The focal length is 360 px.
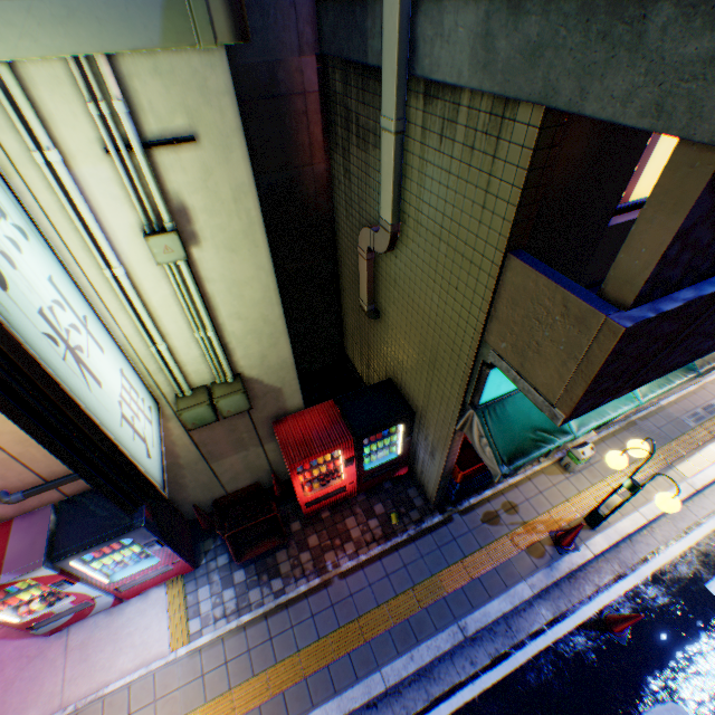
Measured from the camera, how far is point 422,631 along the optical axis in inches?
222

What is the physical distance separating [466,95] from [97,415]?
397 centimetres

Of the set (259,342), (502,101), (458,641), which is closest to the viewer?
(502,101)

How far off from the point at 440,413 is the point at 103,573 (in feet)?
18.7

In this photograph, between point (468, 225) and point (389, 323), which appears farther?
point (389, 323)

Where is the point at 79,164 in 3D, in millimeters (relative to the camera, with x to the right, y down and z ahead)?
(-2295, -1593, 2955)

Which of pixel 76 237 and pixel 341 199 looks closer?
pixel 76 237

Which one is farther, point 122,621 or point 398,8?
point 122,621

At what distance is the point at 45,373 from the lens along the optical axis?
228cm

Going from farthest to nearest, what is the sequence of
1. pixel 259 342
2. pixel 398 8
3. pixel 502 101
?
pixel 259 342
pixel 398 8
pixel 502 101

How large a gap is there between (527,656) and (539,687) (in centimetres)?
36

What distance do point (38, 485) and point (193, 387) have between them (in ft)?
7.72

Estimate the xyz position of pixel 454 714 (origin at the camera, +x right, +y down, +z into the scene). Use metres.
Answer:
(1.38, 5.11, 5.12)

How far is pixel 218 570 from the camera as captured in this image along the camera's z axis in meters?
6.35

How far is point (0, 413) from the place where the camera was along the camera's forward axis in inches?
158

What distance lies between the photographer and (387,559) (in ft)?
20.9

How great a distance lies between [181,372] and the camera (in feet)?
15.4

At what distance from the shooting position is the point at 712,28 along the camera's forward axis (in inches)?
62.4

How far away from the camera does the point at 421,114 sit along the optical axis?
11.9ft

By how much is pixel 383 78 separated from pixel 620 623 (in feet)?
26.7

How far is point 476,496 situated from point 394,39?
23.4 feet

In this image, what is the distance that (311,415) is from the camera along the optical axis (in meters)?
6.10

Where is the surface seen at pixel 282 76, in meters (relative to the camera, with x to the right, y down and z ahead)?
(-1.10, -4.09, 5.20)
